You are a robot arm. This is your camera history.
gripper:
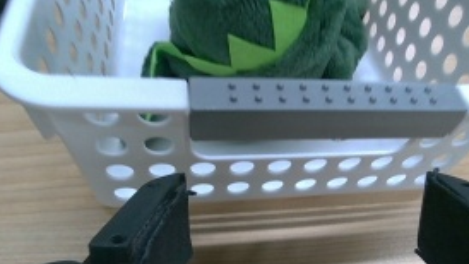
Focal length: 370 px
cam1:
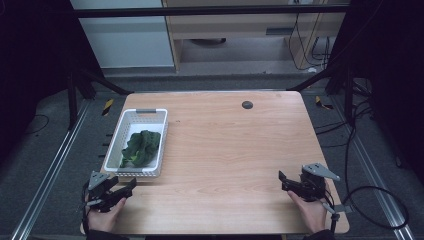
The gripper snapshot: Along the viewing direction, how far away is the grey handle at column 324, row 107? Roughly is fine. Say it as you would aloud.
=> ten centimetres
